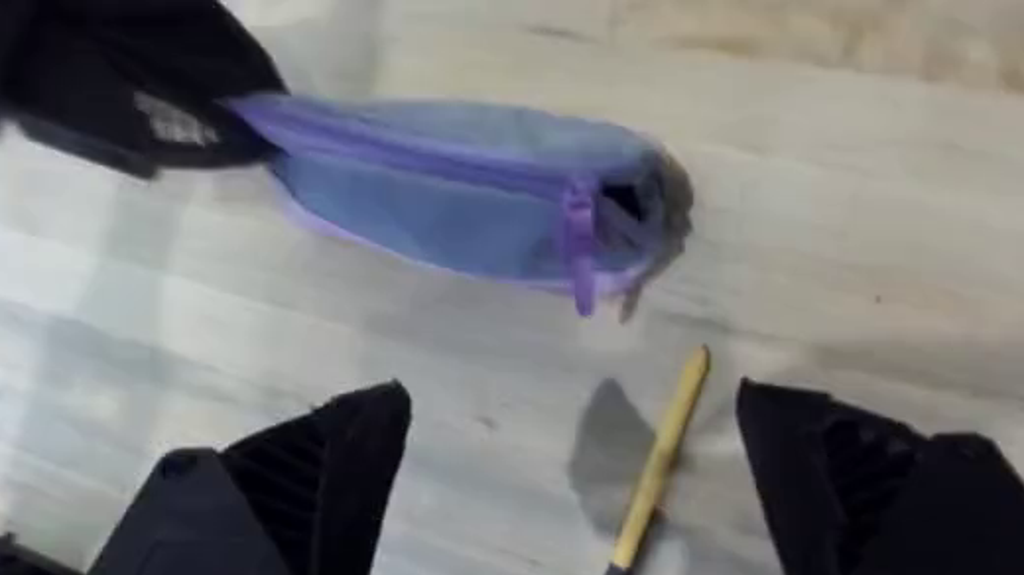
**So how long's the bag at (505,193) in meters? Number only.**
0.191

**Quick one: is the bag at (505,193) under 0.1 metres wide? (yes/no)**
Yes.

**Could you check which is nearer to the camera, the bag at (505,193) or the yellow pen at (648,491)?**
bag

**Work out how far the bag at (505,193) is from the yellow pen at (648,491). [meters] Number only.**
0.158

